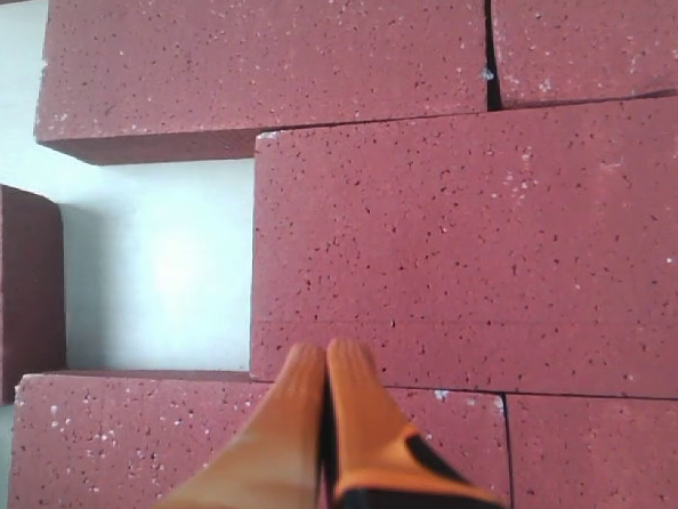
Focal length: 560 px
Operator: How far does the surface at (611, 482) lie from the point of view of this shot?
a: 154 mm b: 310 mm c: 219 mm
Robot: c: 219 mm
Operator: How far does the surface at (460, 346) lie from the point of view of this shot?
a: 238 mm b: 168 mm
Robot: a: 238 mm
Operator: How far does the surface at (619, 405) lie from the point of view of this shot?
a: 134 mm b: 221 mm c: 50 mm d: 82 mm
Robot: b: 221 mm
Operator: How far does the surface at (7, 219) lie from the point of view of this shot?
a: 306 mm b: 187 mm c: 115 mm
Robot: a: 306 mm
